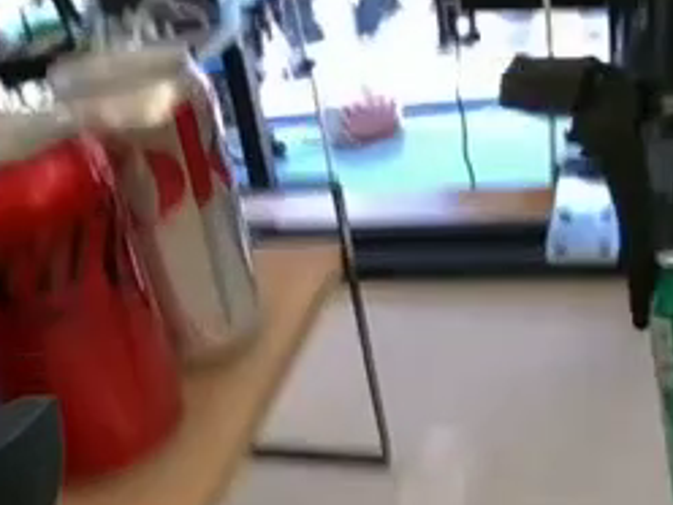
- Find the depth of pixel (587, 302). Answer in a sentence.
- Measured from the camera, pixel (587, 302) is 24.7 in away.
- which one closer to camera, pixel (109, 71) or pixel (275, 42)? Answer in a sentence.
- Looking at pixel (109, 71) and pixel (275, 42), what sits nearer the lens is pixel (109, 71).
- Checking: how far is pixel (652, 191) from pixel (373, 145)? Answer in a sentence.
- The 3D distance between pixel (652, 191) and pixel (373, 145) comes to 118.0 in.
- Say how far pixel (275, 42) is from pixel (478, 357). Answer in a sentence.
- distance from pixel (275, 42) to pixel (478, 357) is roughly 79.9 in
- What's the depth to pixel (373, 145)? Answer in a sentence.
- Relative to the camera, pixel (373, 145) sits at a depth of 129.9 in.
- For this image, determine the depth of pixel (478, 357). Answer in a sentence.
- Along the camera's viewing axis, pixel (478, 357) is 23.3 in out.
- In this photo, does pixel (652, 191) lie less than 5.9 in from the point the shot was taken from?
- no
- Judging from the image, how far is pixel (587, 302) from pixel (237, 354)? Answer in a sentence.
- The distance from pixel (587, 302) to pixel (237, 354) is 13.5 in.
